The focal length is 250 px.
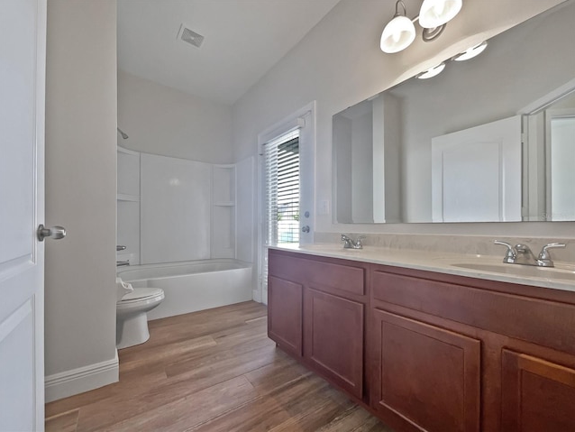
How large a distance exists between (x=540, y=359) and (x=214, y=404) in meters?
1.39

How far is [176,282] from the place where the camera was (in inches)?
102

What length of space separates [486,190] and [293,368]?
153cm

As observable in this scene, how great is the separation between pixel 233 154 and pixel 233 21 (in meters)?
1.74

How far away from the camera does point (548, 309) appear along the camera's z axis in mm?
687

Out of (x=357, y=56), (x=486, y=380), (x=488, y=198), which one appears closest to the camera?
(x=486, y=380)

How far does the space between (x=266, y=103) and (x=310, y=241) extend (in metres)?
1.77

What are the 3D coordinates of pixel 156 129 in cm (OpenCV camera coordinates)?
(-168, -111, 319)

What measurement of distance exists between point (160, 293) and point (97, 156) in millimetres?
1202

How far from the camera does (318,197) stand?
221 centimetres

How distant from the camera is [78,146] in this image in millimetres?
1434

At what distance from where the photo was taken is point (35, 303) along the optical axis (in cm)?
81

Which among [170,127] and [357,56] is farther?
[170,127]

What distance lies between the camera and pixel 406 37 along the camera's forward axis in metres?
1.48

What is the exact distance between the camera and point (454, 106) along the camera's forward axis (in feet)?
4.42

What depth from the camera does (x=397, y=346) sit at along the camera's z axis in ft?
3.43

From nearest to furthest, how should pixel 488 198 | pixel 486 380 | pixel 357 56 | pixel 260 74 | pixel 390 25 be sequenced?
pixel 486 380 < pixel 488 198 < pixel 390 25 < pixel 357 56 < pixel 260 74

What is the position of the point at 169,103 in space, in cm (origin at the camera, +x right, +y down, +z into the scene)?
(-155, -148, 328)

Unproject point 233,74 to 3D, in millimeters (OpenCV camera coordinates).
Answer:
(-643, -1696, 2989)

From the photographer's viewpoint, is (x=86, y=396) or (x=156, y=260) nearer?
(x=86, y=396)

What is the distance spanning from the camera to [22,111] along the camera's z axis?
707 mm

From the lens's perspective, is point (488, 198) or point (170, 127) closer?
point (488, 198)

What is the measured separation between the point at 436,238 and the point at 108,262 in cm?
192
